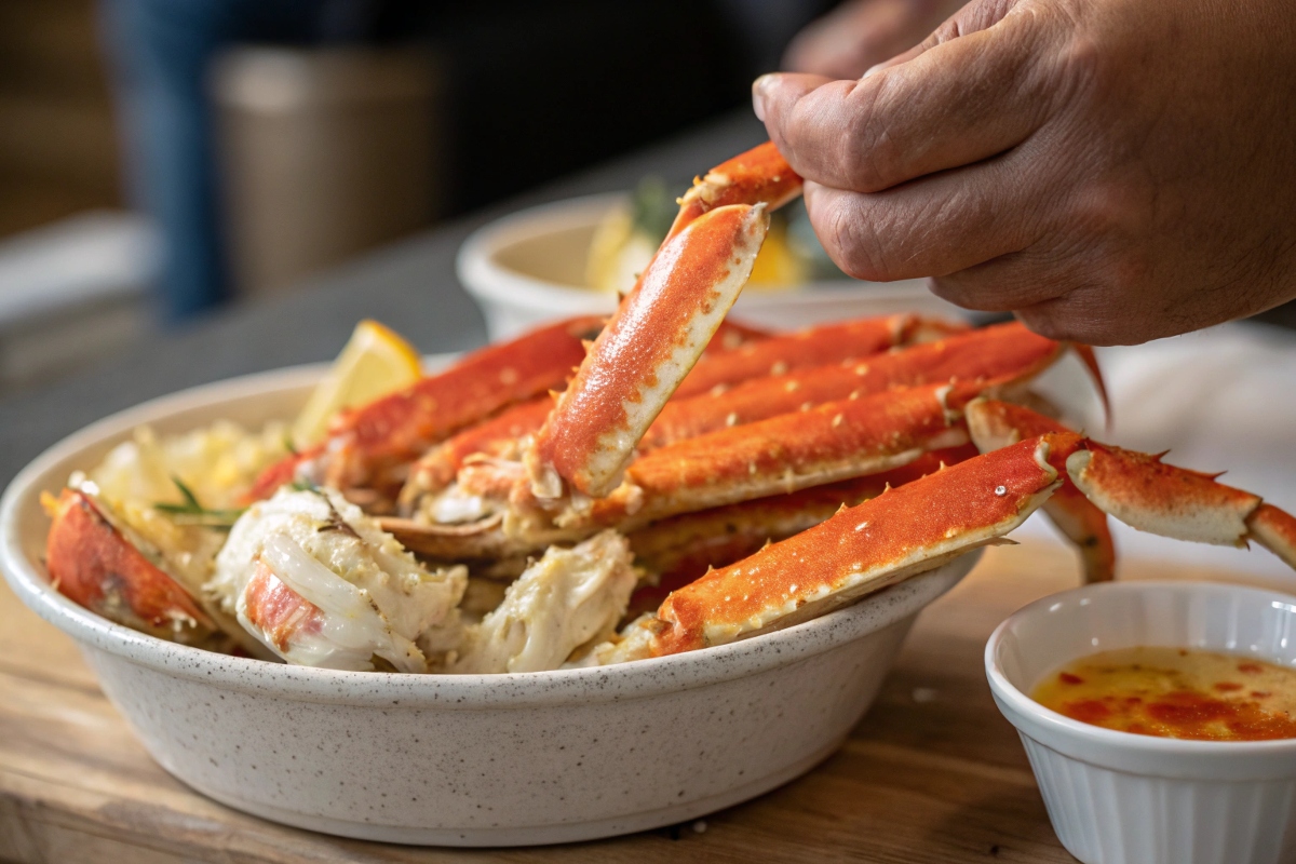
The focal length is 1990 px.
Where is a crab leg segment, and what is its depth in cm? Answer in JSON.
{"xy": [862, 548], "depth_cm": 49.7}
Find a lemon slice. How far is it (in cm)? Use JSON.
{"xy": [358, 378], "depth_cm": 65.9}
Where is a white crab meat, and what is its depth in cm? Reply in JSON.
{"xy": [336, 589], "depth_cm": 49.7}
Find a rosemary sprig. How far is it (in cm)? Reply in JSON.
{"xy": [197, 511], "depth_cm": 57.6}
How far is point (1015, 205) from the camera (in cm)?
47.3
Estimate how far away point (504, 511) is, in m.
0.541
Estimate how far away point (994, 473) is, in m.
0.502
